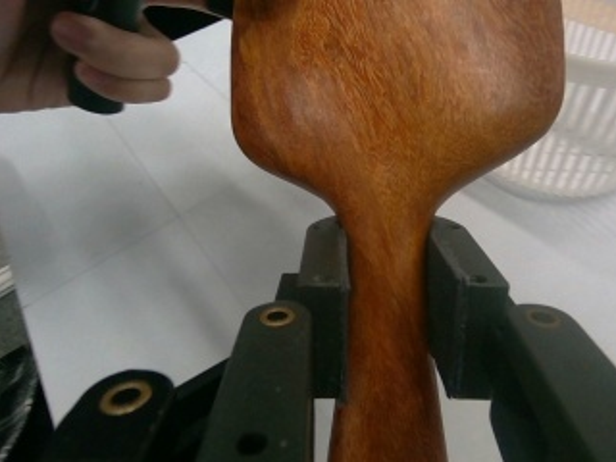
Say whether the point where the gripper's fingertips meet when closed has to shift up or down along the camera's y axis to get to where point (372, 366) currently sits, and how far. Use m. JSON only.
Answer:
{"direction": "down", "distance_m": 0.020}

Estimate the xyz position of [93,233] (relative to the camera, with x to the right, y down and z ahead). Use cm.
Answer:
(-14.8, 0.2, 30.4)

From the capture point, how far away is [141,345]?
0.793 feet

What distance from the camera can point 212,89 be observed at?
0.398m

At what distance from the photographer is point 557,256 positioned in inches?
8.89

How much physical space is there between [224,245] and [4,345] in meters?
1.192

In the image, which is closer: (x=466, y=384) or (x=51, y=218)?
(x=466, y=384)

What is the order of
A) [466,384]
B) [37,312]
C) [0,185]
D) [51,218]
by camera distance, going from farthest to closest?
[0,185], [51,218], [37,312], [466,384]

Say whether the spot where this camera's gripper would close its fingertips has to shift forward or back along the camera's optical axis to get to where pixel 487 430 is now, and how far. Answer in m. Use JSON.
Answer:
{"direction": "forward", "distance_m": 0.069}

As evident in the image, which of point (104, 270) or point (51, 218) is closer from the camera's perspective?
point (104, 270)

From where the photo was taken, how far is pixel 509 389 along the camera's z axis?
0.064 metres

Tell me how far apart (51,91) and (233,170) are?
13.0 centimetres

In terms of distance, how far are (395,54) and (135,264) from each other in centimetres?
24.3

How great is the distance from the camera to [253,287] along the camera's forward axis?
0.251 meters

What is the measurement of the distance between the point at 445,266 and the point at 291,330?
31 mm

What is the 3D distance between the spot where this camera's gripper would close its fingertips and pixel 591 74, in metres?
0.154

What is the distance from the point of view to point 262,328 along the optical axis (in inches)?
2.67

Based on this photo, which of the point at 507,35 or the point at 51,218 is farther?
the point at 51,218

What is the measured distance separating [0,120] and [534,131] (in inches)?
18.87

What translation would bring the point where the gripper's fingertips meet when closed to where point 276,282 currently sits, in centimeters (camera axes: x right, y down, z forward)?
(-3.7, 2.4, 14.0)

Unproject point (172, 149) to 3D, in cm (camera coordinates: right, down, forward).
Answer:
(-10.9, -6.7, 35.0)

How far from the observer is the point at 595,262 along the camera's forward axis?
0.219 metres

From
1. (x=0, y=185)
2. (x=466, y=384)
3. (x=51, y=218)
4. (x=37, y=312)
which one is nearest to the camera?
(x=466, y=384)

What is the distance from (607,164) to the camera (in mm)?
218

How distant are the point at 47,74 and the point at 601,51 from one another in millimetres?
319

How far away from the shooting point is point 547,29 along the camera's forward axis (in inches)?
3.14

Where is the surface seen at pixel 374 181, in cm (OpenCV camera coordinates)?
(1.3, -1.0, 8.3)
